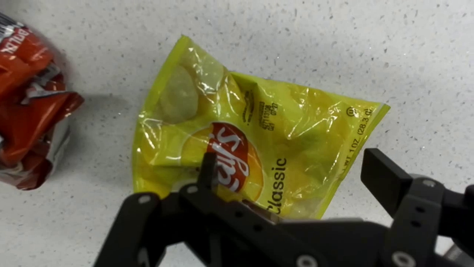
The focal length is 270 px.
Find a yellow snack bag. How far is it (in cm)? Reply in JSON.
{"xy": [285, 131], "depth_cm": 18.1}
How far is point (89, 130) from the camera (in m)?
0.213
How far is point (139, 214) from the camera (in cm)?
9.6
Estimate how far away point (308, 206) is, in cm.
18.3
